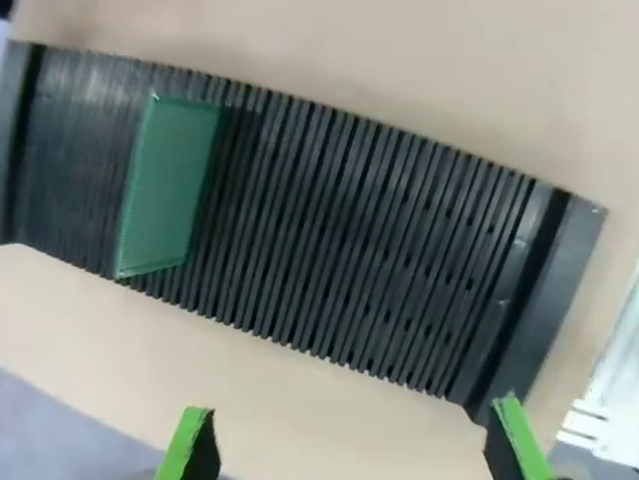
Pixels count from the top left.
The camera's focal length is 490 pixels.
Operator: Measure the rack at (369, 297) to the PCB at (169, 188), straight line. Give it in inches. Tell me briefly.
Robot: The distance of the rack at (369, 297) from the PCB at (169, 188) is about 6.3 in.
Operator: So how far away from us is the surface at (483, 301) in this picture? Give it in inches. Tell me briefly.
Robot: Relative to the camera, the surface at (483, 301) sits at a depth of 13.0 in.
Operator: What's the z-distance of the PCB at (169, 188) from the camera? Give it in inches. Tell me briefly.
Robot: The PCB at (169, 188) appears at a camera distance of 12.6 in.
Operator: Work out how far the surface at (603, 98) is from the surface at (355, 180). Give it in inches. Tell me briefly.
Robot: From the surface at (603, 98) to the surface at (355, 180) it is 7.8 in.
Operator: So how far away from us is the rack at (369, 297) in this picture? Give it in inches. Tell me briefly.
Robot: The z-distance from the camera to the rack at (369, 297) is 13.6 in.
